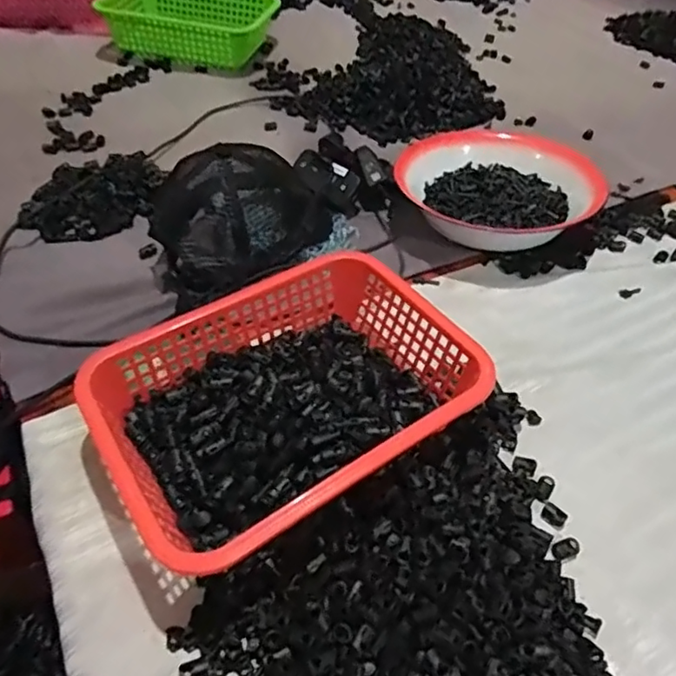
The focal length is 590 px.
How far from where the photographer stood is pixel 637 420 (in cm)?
57.1

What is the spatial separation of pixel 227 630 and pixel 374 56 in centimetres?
99.4

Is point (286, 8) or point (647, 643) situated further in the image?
point (286, 8)

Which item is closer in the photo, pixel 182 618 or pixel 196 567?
pixel 196 567

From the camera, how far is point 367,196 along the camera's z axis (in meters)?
0.781

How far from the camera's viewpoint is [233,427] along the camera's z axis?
1.648 ft

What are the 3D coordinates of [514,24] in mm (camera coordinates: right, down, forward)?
(392, -695, 1314)

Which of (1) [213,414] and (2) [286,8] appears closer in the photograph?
(1) [213,414]

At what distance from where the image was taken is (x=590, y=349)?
62.9cm

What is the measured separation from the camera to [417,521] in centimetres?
43.8

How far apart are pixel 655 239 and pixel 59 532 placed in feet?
2.462

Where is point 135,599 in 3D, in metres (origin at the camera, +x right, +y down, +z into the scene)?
(-0.148, 0.190, 0.432)

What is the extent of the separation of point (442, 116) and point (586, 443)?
0.593 m

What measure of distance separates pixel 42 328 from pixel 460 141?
1.840 feet

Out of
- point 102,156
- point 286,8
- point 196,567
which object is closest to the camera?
point 196,567

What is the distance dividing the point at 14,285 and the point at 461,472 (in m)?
0.502

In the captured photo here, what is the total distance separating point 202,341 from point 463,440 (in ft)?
0.813

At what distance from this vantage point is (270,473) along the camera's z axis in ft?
1.567

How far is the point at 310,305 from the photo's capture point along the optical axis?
0.600 meters

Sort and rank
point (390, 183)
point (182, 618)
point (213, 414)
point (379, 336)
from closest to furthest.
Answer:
point (182, 618) < point (213, 414) < point (379, 336) < point (390, 183)

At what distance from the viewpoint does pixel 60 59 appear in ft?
3.379

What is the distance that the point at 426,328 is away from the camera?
1.776ft

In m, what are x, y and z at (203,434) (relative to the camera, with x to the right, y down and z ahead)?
(-0.112, 0.081, 0.496)
